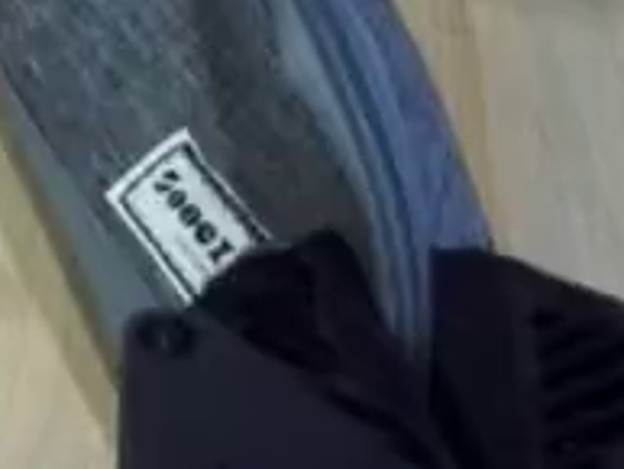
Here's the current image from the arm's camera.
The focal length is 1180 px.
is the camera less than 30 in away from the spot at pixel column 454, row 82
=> Yep.
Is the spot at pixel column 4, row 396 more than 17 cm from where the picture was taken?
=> Yep.
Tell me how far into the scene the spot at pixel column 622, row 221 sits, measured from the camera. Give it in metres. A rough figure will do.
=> Approx. 0.29 m.
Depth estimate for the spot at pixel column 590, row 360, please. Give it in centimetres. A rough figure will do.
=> Approx. 15 cm.
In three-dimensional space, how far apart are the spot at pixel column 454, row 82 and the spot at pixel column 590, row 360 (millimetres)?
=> Approx. 172 mm.
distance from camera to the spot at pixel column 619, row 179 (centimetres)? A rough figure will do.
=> Approx. 30 cm.
